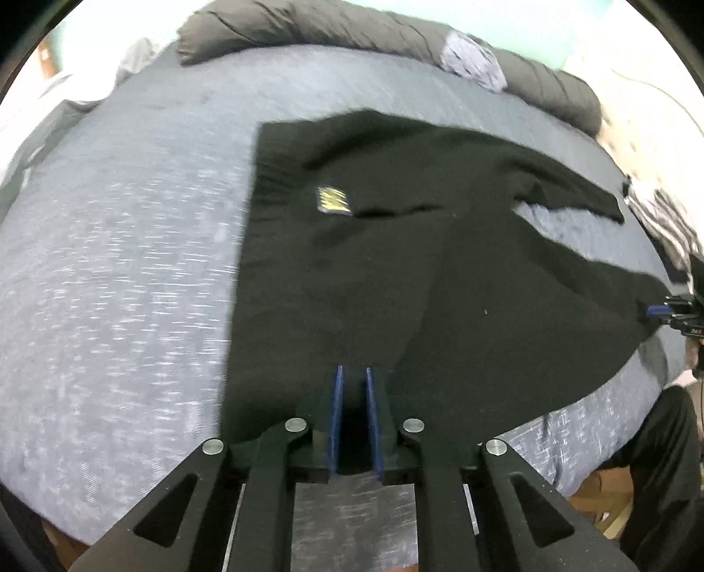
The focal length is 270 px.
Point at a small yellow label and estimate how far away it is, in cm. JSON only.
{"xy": [334, 200], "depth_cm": 23.3}
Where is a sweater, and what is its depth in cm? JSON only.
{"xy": [396, 273], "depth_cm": 20.7}
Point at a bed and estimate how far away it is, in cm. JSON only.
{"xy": [131, 273], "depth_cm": 17.4}
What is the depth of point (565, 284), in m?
0.254
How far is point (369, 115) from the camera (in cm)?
26.8
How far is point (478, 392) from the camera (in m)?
0.178
